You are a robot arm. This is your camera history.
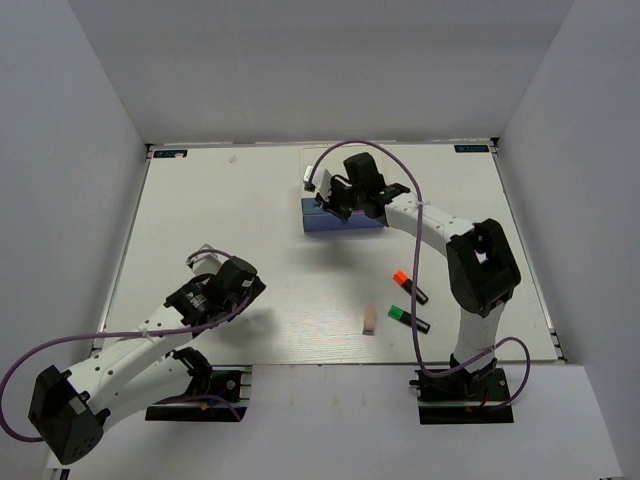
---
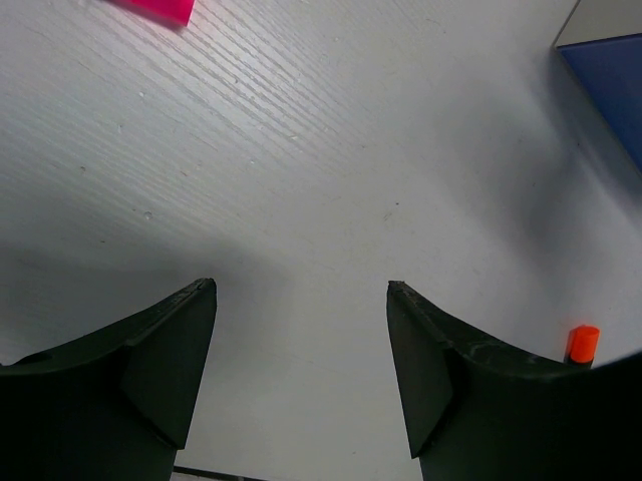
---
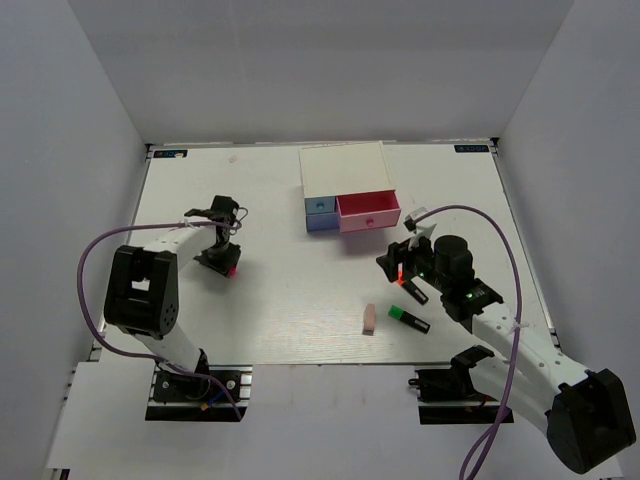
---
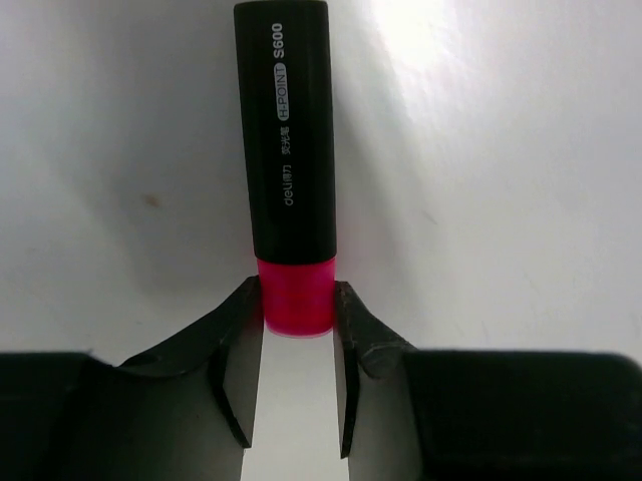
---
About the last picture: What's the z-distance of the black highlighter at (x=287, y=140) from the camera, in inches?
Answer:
4.4 inches.
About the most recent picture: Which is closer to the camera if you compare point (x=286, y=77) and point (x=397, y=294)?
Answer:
Point (x=286, y=77).
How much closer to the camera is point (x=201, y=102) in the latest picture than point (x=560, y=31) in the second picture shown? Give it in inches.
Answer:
5.9 inches.
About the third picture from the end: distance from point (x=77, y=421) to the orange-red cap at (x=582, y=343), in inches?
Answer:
18.1 inches.
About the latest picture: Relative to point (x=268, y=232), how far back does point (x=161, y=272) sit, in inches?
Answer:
1.4 inches.
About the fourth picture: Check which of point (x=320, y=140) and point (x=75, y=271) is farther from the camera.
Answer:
Point (x=75, y=271).
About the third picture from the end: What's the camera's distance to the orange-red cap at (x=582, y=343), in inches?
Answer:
15.5 inches.
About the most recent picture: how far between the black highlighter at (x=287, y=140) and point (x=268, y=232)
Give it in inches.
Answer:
1.2 inches.
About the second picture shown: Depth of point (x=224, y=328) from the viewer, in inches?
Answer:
9.0 inches.
